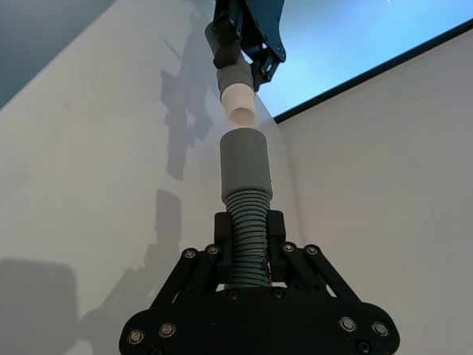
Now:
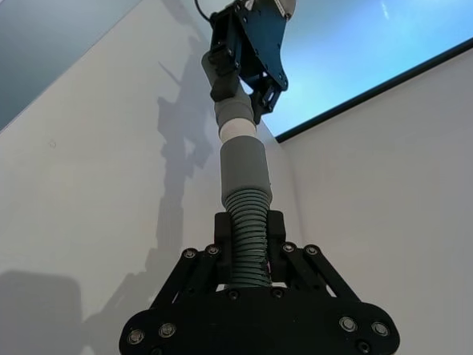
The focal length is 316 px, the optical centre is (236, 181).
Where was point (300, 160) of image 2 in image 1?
[298, 140]
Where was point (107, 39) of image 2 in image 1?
[112, 11]
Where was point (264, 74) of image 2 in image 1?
[264, 45]
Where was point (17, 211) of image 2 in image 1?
[38, 163]
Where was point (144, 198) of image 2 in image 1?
[149, 163]
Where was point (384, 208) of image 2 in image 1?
[378, 186]
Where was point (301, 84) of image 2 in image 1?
[299, 65]
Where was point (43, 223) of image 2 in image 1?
[61, 176]
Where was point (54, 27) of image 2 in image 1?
[54, 3]
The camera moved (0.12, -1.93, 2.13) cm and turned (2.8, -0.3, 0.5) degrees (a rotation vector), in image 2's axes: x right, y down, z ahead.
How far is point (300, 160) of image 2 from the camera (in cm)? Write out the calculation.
In image 1: (298, 140)
Lens distortion: small
Without the rotation = (298, 140) rotated by (-2.8, 0.3, -0.5) degrees = (299, 155)
Shift in y = 155 - 160 = -5 px, too small to triangulate
Estimated depth ≈ 111.8 cm
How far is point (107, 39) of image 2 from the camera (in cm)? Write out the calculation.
In image 1: (112, 11)
Lens distortion: small
Without the rotation = (112, 11) rotated by (-2.8, 0.3, -0.5) degrees = (116, 32)
Shift in x = 116 - 107 = 9 px, too small to triangulate
Estimated depth ≈ 34.2 cm
